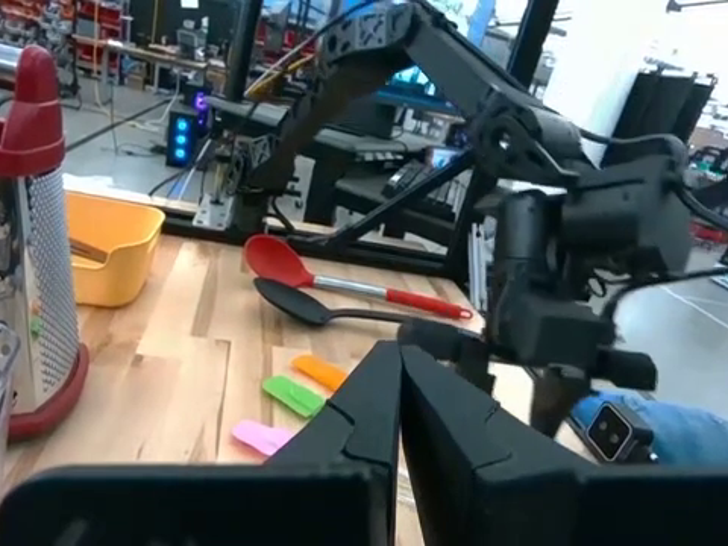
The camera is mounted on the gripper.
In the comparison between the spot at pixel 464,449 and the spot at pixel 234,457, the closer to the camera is the spot at pixel 464,449.
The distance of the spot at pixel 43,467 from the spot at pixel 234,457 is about 11.0 centimeters.
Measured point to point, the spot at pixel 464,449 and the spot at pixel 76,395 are 33.1 centimeters apart.
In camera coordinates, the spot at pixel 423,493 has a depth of 8.2 centimeters.
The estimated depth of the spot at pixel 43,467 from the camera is 27.9 centimeters.
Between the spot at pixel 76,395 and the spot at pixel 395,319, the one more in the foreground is the spot at pixel 76,395.
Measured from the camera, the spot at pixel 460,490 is 6.5 centimeters away.
